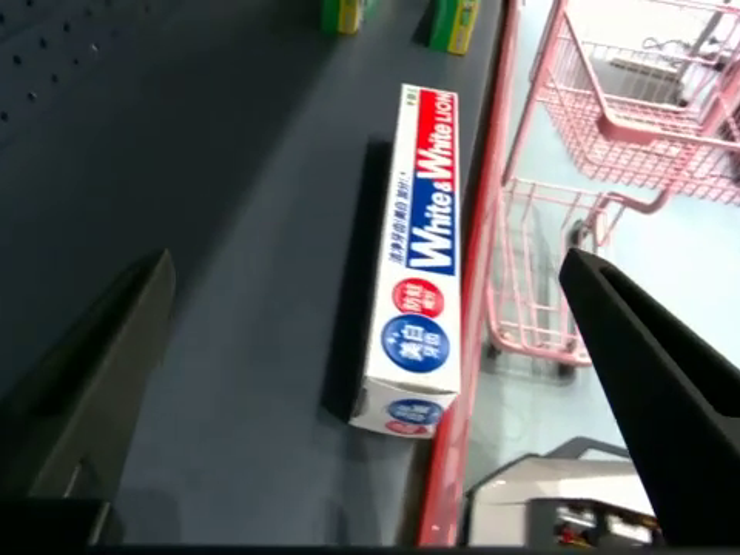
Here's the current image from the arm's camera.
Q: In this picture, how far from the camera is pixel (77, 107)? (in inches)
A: 13.1 in
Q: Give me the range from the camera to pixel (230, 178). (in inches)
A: 12.2 in
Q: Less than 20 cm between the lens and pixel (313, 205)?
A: nope
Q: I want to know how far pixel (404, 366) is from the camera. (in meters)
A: 0.192 m
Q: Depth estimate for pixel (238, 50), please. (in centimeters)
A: 41.2 cm
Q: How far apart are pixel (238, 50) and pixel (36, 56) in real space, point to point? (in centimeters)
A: 15.4 cm
